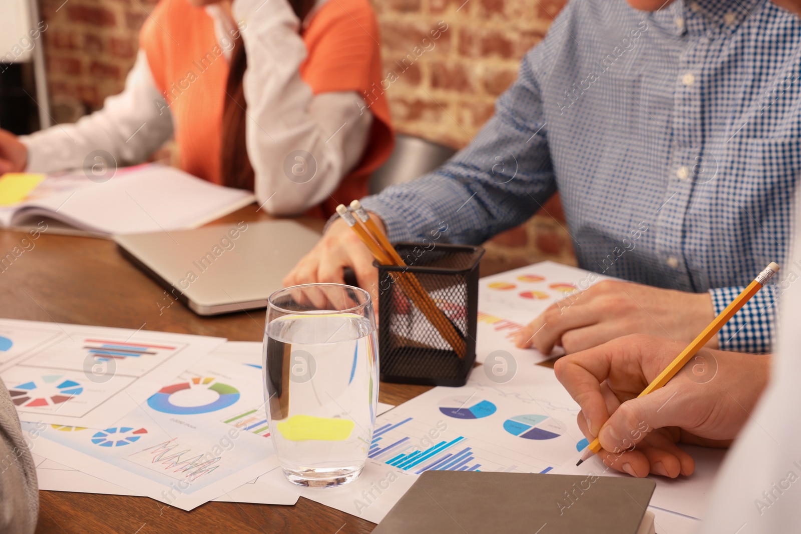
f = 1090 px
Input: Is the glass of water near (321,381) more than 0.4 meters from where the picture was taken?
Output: Yes.
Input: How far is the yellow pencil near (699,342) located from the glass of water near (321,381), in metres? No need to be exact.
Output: Around 0.27 meters.
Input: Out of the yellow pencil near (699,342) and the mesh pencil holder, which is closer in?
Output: The yellow pencil.
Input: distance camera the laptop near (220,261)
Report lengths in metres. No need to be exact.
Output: Around 1.17 meters.
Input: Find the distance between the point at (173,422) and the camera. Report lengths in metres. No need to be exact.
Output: Around 0.85 meters.
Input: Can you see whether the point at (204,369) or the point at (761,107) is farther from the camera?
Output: The point at (761,107).
